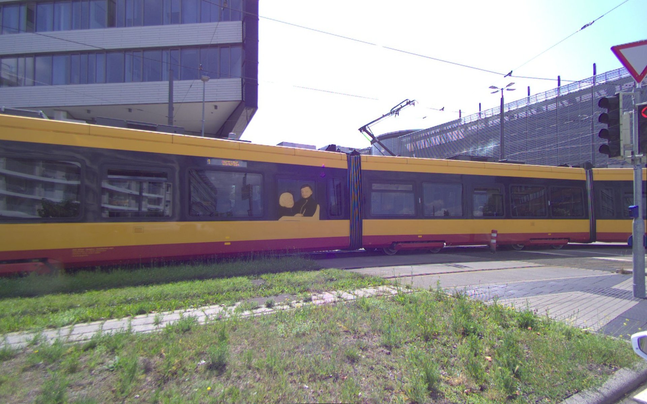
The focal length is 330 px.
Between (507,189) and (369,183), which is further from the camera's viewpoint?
(507,189)

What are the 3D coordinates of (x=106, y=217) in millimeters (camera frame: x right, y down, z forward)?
(-4858, 271, 7361)

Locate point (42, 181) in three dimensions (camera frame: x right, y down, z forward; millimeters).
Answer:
(-7469, -569, 8735)

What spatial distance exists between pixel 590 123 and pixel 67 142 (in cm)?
6852

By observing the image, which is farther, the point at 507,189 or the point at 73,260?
the point at 507,189

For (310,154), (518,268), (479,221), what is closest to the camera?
(518,268)

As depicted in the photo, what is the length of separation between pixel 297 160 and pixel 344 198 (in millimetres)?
2129

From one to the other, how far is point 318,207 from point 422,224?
386 cm

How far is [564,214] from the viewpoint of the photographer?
531 inches

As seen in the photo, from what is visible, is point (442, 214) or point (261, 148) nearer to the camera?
point (261, 148)

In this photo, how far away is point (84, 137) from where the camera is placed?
7.23m

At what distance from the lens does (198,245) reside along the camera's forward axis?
831cm

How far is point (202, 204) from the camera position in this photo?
328 inches

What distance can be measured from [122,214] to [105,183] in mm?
741

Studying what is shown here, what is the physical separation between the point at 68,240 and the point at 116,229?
86 cm

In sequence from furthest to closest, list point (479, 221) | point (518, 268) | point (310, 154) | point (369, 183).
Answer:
1. point (479, 221)
2. point (369, 183)
3. point (310, 154)
4. point (518, 268)

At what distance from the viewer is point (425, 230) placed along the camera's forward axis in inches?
460

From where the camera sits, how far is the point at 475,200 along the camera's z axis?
12233 millimetres

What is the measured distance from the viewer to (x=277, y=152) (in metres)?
9.59

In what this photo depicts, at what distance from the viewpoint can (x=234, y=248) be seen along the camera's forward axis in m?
8.82

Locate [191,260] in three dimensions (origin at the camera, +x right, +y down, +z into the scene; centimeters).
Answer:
(-371, 148, 917)

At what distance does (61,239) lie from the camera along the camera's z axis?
6.94 m

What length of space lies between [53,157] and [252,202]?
568 centimetres
